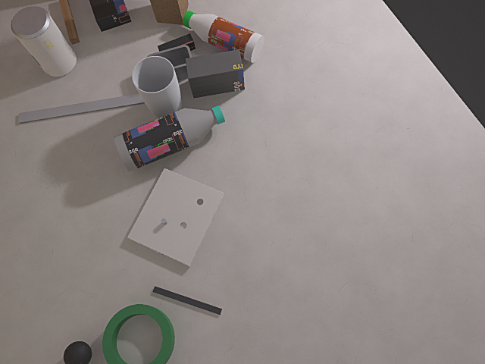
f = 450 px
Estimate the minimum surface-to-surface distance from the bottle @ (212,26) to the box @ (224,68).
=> around 0.014 m
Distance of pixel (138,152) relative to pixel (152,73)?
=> around 0.145 m
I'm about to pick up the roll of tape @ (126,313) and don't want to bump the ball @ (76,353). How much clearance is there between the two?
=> around 0.019 m
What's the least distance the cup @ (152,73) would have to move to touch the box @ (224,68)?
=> around 0.018 m
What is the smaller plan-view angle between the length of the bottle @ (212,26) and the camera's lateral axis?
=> around 29 deg
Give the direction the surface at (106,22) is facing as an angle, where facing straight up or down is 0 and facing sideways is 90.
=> around 90 deg
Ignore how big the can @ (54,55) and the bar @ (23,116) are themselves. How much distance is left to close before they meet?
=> around 0.064 m
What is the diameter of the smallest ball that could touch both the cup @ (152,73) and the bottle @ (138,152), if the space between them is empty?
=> around 0.009 m
